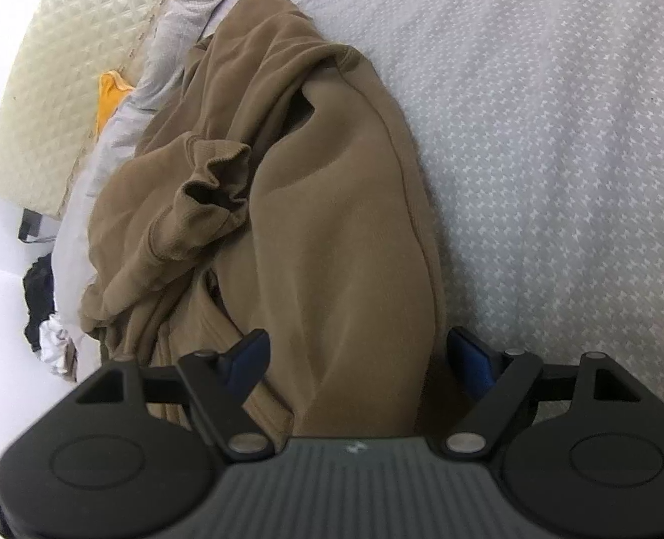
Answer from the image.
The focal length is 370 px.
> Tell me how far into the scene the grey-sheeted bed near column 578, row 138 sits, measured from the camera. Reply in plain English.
128 millimeters.
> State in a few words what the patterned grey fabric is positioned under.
Under the brown garment.
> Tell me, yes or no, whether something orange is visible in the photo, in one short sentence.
Yes, there is a small orange item near the upper left.
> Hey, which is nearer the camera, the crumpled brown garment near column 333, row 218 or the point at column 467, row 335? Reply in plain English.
The point at column 467, row 335 is closer to the camera.
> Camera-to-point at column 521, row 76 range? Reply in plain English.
Close to 153 millimeters.
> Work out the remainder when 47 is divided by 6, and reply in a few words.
The remainder is 5.
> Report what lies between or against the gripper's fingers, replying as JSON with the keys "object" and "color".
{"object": "garment", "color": "brown"}
